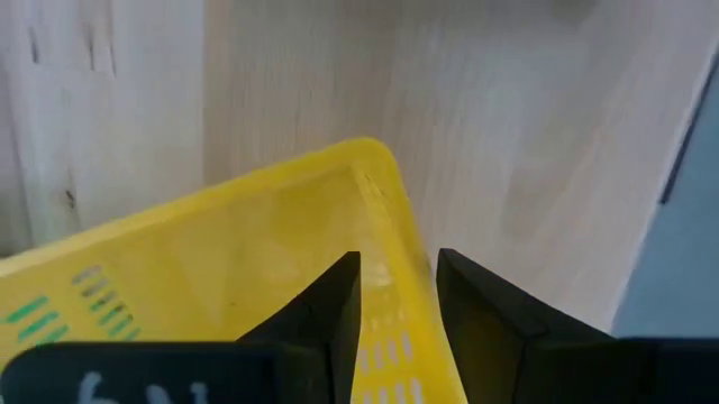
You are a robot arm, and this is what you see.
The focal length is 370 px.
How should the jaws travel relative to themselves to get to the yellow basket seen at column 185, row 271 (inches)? 3.8 in to the left, 1.4 in down, 2.2 in forward.
